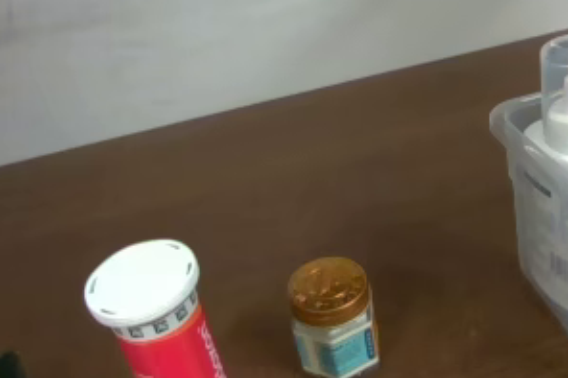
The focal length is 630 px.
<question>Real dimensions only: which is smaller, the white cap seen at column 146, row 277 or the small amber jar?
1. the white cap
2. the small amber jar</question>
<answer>1.</answer>
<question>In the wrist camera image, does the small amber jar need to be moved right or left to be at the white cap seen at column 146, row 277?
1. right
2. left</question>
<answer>2.</answer>
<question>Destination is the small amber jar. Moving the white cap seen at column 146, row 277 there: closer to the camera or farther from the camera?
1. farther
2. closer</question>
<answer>1.</answer>
